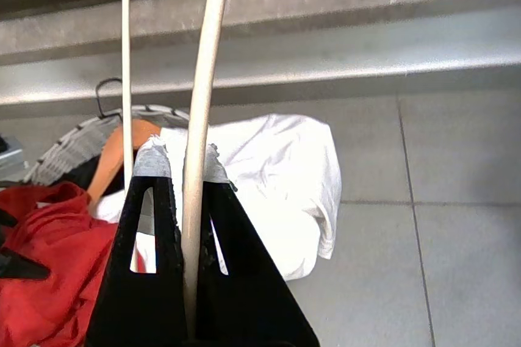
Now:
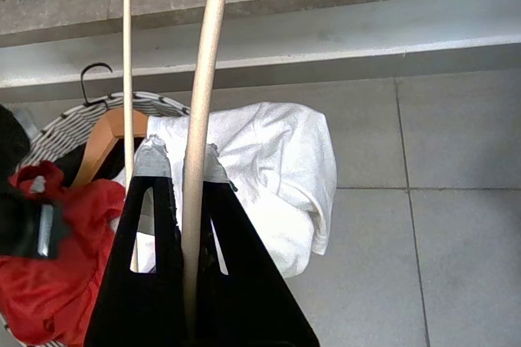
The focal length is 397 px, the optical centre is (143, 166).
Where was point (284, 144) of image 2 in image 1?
[291, 152]
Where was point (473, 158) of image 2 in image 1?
[475, 173]
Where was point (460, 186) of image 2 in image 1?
[464, 201]
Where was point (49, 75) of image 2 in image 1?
[64, 91]
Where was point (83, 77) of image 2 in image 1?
[98, 92]
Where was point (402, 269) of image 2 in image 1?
[407, 282]
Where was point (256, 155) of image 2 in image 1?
[265, 162]
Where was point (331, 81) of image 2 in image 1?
[335, 99]
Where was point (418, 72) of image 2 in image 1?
[420, 90]
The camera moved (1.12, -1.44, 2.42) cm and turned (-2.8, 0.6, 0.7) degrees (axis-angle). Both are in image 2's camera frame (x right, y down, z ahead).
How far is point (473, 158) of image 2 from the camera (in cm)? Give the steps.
In image 1: (475, 173)
Lens distortion: small
Without the rotation = (475, 173) rotated by (2.8, -0.6, -0.7) degrees = (468, 150)
Parallax in y = 150 - 158 = -8 px, too small to triangulate
Depth by eye ≈ 70.2 cm
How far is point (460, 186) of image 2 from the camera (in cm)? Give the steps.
In image 1: (464, 201)
Lens distortion: small
Without the rotation = (464, 201) rotated by (2.8, -0.6, -0.7) degrees = (457, 177)
Parallax in y = 177 - 186 = -9 px, too small to triangulate
Depth by eye ≈ 69.6 cm
